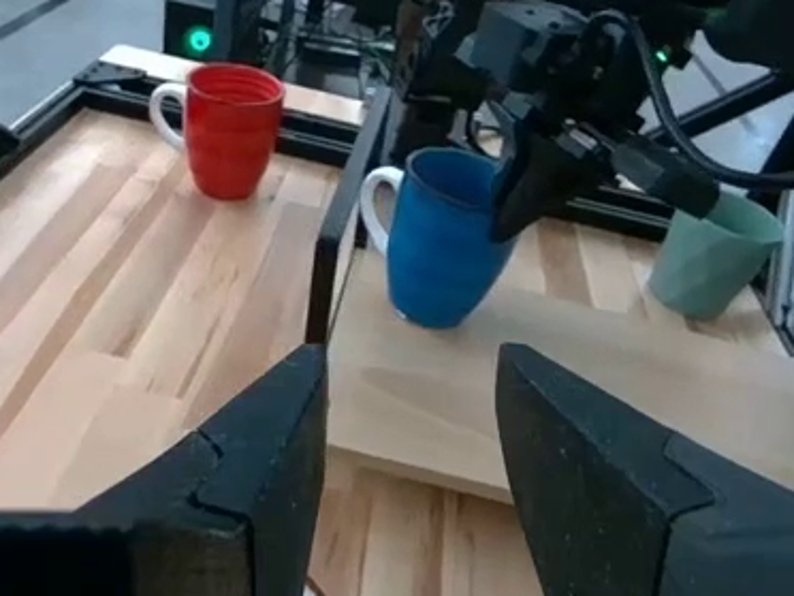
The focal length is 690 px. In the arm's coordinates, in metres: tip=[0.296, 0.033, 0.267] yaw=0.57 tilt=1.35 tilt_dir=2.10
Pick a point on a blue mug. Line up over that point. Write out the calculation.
Blue mug: at (440, 233)
Going straight down, the gripper lands: below the image
Gap right in the image ≈ 0.066 m
Gap up in the image ≈ 0.300 m
Image right, in the arm's axes = (cos(yaw), sin(yaw)) = (cos(0.57), sin(0.57)) = (0.842, 0.540)
Image up, in the arm's axes = (-sin(yaw), cos(yaw)) = (-0.540, 0.842)
Move = gap right × image right + gap up × image up = 0.066 × (0.842, 0.540) + 0.300 × (-0.540, 0.842) = (-0.106, 0.288) m
Target = tip + move = (0.296, 0.033) + (-0.106, 0.288) = (0.190, 0.321) m
Distance to move = √((-0.106)² + 0.288²) = 0.307 m
Already lined up (within 0.02 m)? 0.307 ≥ 0.02, so no
